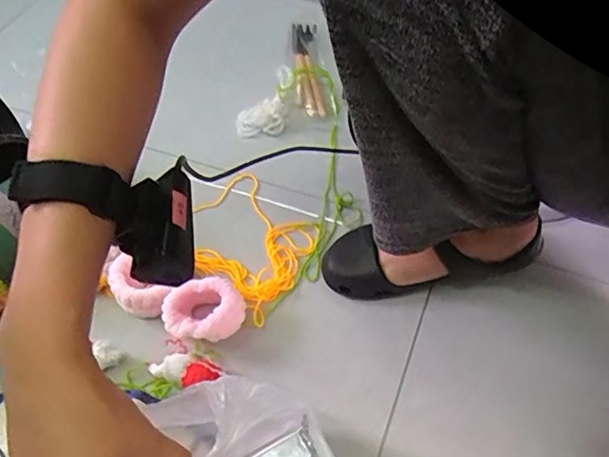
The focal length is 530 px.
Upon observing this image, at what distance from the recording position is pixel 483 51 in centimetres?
26.7

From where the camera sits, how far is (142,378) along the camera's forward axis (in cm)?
53.0

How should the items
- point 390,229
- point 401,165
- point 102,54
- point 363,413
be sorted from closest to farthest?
point 102,54 < point 401,165 < point 390,229 < point 363,413

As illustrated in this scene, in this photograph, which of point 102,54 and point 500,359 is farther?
point 500,359

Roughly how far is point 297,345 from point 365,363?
72mm

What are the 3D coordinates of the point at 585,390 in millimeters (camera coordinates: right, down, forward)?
(271, 156, 506)

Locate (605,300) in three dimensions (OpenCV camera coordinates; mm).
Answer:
(318, 76, 556)

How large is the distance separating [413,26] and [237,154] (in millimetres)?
465

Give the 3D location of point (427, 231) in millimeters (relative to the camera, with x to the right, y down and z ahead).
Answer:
(109, 2, 464)

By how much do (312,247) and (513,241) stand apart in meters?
0.22

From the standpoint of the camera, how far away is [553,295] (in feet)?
1.85

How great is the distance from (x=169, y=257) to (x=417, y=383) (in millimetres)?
321

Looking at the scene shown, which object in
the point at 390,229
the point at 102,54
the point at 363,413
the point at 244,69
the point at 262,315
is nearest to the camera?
the point at 102,54

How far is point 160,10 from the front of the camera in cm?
30.5

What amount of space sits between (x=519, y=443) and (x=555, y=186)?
24.2cm

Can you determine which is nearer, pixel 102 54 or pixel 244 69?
pixel 102 54

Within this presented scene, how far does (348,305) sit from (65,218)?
0.36m

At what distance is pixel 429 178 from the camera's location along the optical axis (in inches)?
15.77

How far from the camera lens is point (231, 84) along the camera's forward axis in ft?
2.51

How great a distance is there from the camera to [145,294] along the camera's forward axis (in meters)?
0.53

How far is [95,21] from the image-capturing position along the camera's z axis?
297mm

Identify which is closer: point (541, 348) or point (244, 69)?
point (541, 348)

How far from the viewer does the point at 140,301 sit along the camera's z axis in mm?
539
